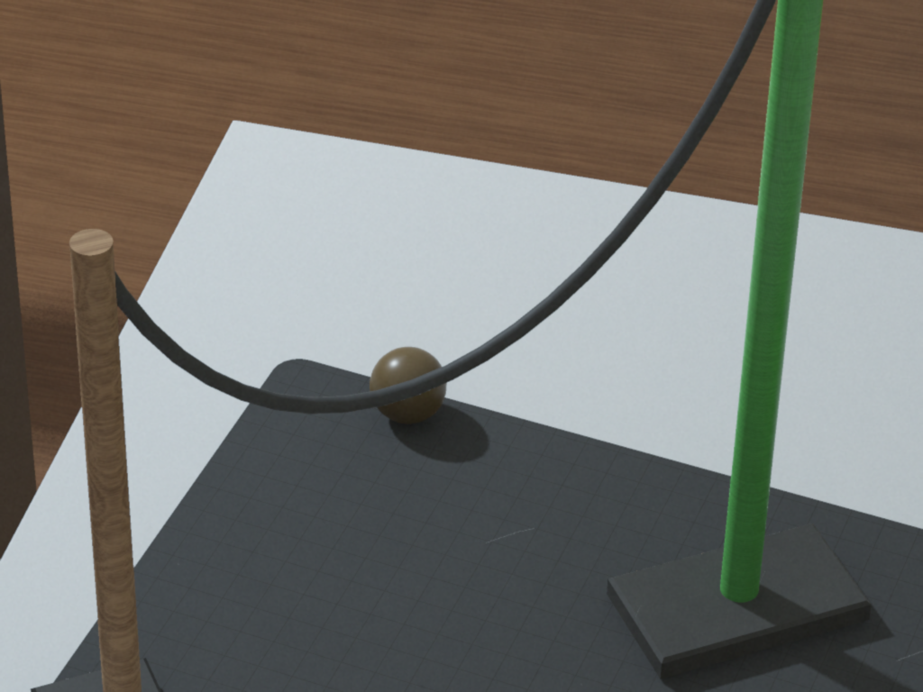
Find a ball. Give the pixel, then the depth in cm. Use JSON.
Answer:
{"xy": [403, 370], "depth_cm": 173.7}

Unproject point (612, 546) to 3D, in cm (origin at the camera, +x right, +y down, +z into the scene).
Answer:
(8.0, 10.7, 169.1)

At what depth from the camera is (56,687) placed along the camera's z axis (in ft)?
5.188

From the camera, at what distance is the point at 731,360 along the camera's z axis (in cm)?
181.4

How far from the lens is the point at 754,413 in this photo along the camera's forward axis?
5.106 ft

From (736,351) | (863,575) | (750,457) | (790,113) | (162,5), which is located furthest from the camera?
(162,5)

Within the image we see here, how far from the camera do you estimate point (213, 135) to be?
3.057 metres

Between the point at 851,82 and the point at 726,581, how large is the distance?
5.189 feet

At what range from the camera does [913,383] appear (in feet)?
5.910

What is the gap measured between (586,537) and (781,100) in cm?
34.3

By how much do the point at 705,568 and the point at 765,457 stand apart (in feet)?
0.341

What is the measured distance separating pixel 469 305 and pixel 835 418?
0.741 feet

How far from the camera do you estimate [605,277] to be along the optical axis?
1870 millimetres

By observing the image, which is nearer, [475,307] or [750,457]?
[750,457]

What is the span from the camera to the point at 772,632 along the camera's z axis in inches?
63.94

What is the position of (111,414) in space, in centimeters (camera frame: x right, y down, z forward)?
(-15.4, 3.0, 139.4)

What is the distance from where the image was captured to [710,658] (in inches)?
63.68

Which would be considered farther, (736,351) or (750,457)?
(736,351)
